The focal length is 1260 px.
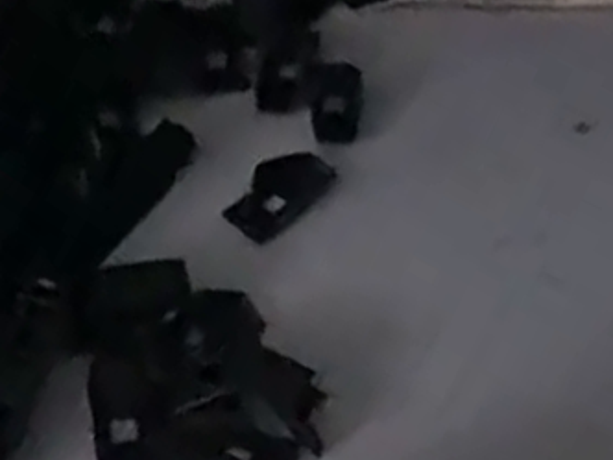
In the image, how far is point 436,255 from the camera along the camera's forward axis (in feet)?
1.396

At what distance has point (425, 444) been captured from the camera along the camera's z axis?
1.252 ft

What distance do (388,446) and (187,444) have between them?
0.061 m

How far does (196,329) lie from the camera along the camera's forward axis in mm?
388

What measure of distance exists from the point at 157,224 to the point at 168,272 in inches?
0.97

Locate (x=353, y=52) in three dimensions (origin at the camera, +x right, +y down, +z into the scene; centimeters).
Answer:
(1.7, -6.6, 47.5)

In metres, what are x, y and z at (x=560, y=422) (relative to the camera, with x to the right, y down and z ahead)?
(0.079, 0.060, 0.393)

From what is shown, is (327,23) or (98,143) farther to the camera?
(327,23)

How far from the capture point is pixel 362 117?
0.459 meters

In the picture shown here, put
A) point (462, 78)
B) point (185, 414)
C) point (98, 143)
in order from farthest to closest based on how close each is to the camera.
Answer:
point (462, 78)
point (98, 143)
point (185, 414)

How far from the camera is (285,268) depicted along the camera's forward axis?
41.5cm

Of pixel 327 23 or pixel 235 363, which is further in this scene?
pixel 327 23

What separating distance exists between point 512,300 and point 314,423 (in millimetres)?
84

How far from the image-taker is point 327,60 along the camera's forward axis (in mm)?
471

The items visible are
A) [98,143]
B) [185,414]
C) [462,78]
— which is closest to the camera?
[185,414]

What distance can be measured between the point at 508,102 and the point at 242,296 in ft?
0.448

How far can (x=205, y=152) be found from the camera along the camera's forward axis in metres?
0.441

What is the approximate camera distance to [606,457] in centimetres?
38.8

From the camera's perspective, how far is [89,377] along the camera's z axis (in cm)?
37.8

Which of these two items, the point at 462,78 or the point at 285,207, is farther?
the point at 462,78

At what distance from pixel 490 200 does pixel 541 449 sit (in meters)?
0.097

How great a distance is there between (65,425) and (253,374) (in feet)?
0.192

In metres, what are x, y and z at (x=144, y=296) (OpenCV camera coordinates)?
(-0.050, 0.021, 0.391)
